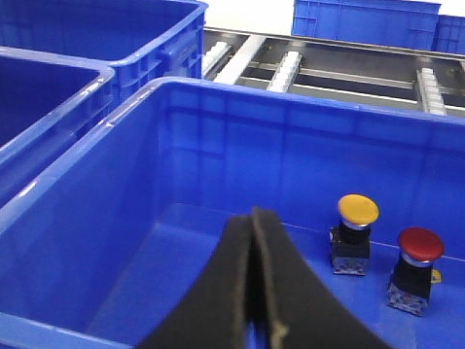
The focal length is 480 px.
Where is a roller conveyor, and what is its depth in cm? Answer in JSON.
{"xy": [363, 75], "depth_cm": 98.0}
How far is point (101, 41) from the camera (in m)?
0.80
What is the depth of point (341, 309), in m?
0.07
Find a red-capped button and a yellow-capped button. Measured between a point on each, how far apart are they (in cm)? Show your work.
Red-capped button: at (416, 269), depth: about 39.3 cm
Yellow-capped button: at (355, 232), depth: about 42.8 cm
Difference in the image plane: about 4.7 cm
Depth difference = 42.8 - 39.3 = 3.5 cm
Distance = sqrt(difference in the image plane^2 + depth difference^2) = sqrt(4.7^2 + 3.5^2) = 5.9 cm
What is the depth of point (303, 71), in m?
1.00
